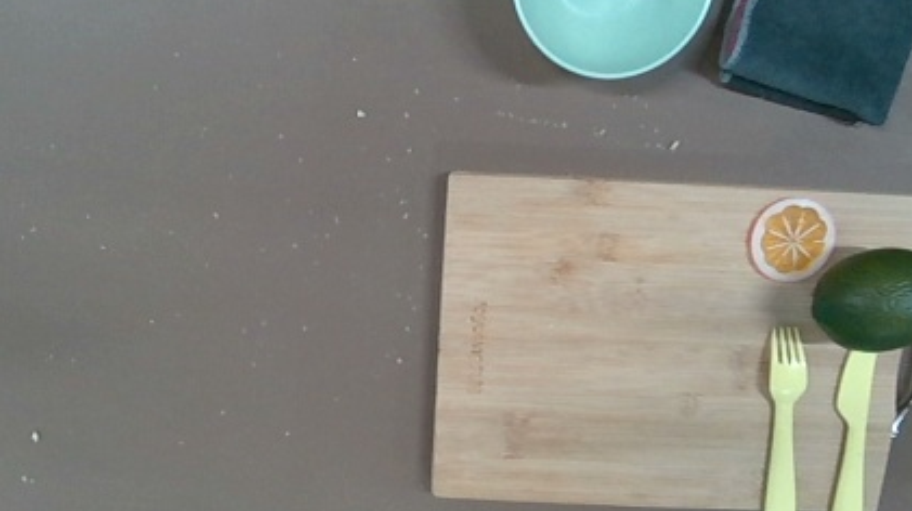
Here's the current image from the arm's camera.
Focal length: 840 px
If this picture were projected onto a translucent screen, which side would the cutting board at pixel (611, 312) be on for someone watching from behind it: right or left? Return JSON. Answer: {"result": "left"}
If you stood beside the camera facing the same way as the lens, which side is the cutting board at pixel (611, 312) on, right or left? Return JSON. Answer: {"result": "right"}
